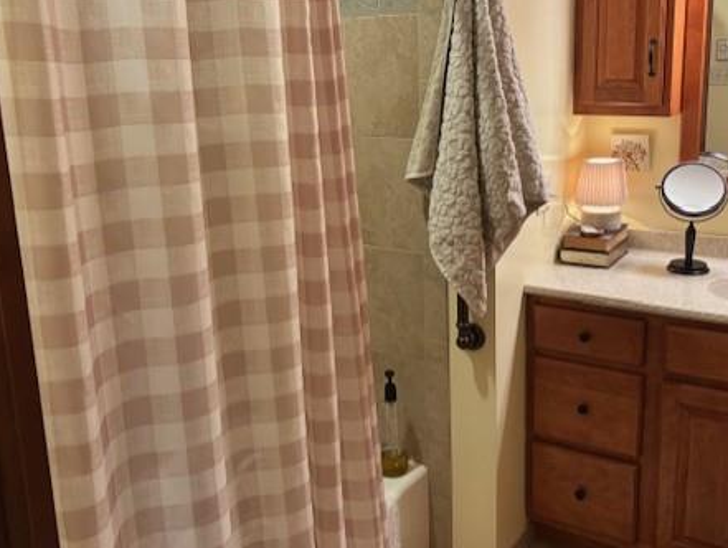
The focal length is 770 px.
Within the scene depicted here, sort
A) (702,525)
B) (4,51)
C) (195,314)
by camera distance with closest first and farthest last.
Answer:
1. (4,51)
2. (195,314)
3. (702,525)

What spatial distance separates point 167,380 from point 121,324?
0.10 meters

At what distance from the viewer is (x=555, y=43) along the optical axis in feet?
7.31

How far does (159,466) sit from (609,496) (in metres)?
1.56

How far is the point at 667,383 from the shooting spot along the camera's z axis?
208 cm

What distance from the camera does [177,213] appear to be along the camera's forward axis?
1.02 m

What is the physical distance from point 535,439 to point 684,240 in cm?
80

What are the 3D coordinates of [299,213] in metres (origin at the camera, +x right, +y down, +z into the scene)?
(-0.10, -0.10, 1.25)

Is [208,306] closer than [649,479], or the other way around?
[208,306]

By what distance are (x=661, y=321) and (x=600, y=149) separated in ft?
2.42

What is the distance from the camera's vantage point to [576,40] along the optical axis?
2324mm

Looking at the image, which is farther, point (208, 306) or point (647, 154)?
point (647, 154)

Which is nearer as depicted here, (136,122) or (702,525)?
(136,122)

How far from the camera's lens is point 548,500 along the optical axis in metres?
2.35

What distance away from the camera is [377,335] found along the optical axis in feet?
7.53

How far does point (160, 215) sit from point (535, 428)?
161 centimetres

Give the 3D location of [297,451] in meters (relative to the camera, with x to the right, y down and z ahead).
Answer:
(-0.10, 0.28, 1.23)

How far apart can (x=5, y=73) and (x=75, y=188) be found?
16 cm

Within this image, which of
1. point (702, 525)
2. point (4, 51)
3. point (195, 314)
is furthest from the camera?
point (702, 525)

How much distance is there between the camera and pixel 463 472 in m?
2.25

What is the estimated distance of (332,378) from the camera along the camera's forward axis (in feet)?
4.29

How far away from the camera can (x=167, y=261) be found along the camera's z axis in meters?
1.03

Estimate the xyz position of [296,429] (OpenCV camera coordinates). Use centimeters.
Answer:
(-10, 24, 122)
